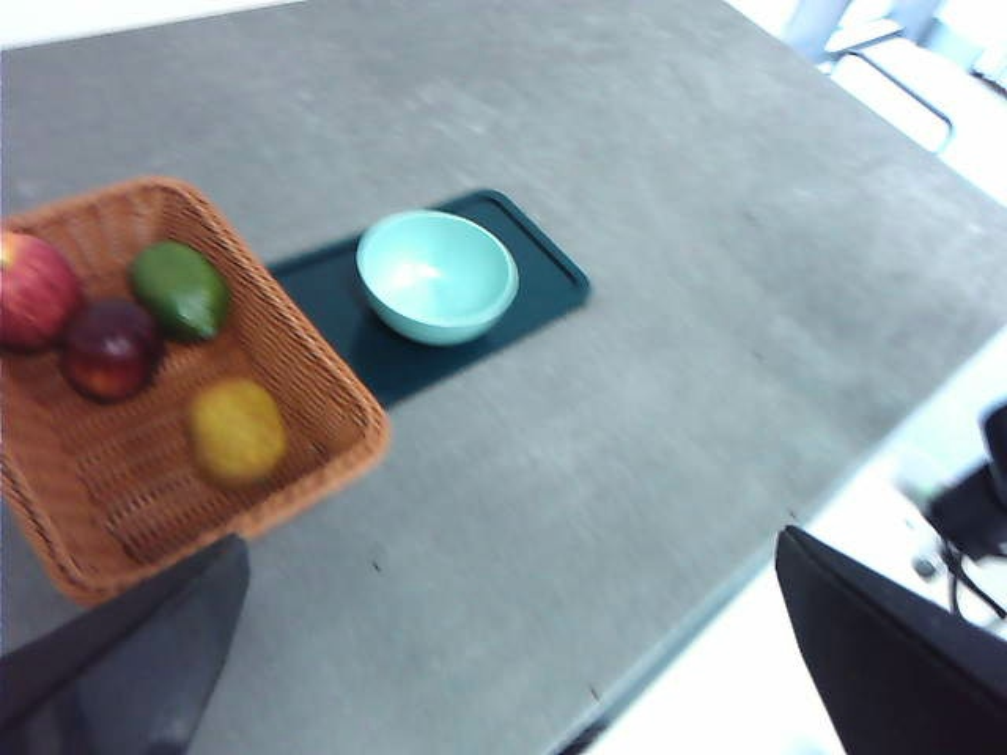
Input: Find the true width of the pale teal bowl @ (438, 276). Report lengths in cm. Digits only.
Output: 12.2
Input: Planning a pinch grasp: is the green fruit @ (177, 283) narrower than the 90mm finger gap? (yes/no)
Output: Yes
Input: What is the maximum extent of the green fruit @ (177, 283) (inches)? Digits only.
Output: 2.9
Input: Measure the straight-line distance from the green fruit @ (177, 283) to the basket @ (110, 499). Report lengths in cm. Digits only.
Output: 14.5
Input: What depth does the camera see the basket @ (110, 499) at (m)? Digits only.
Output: 0.441
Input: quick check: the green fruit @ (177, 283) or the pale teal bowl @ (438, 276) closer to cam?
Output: green fruit
